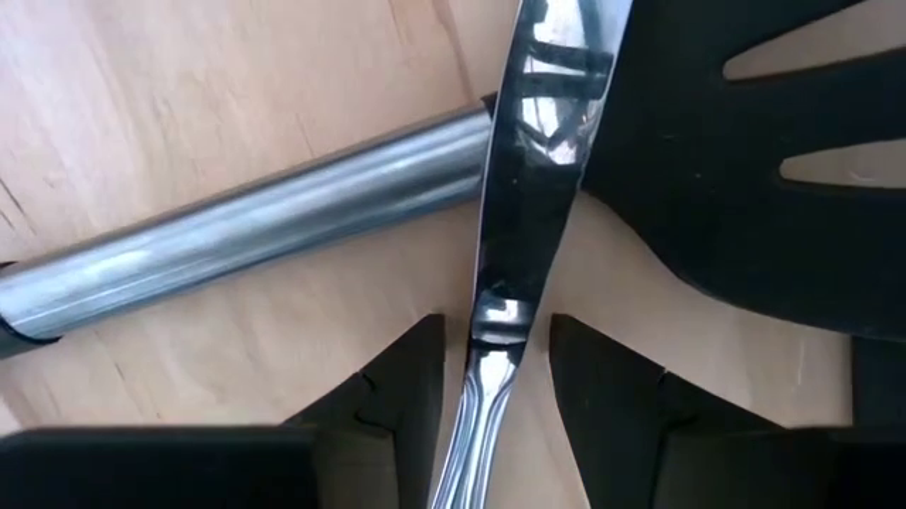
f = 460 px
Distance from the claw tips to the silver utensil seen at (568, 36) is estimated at 6.6 centimeters.
